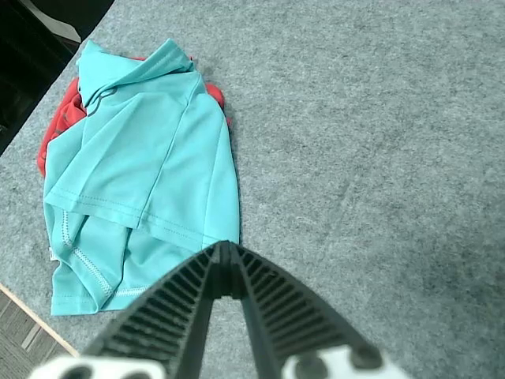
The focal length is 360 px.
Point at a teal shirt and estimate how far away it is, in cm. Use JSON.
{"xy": [143, 158], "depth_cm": 32.3}
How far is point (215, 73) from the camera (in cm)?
38.3
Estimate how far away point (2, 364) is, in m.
1.053
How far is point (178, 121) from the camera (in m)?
0.334
